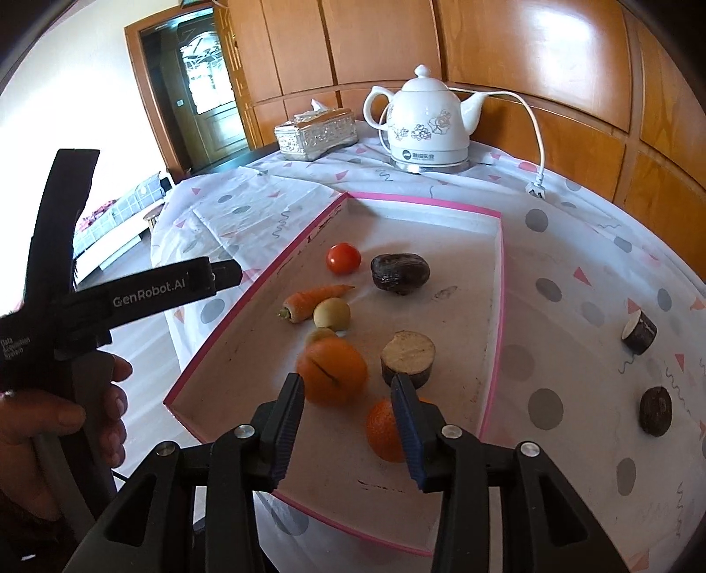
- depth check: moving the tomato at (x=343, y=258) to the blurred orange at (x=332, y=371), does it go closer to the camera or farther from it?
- closer
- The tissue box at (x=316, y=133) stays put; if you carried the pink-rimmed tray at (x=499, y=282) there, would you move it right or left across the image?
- left
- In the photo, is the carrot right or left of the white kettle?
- left
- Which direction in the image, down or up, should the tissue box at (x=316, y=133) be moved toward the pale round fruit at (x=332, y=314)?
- down
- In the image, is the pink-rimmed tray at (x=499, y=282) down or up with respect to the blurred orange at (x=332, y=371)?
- up
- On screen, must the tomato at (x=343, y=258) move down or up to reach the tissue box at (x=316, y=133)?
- up
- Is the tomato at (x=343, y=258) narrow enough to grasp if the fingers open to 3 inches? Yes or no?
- yes
